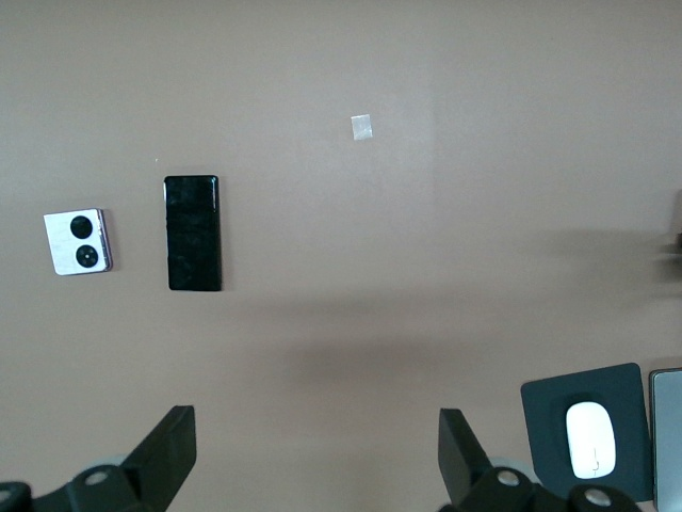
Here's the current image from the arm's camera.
In which direction, rightward or leftward from the camera, would a sideways sweep of the white mouse bring it into contact with the slim black phone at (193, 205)? leftward
If this photo were rotated 90 degrees clockwise, would the slim black phone be below or above the white mouse? above
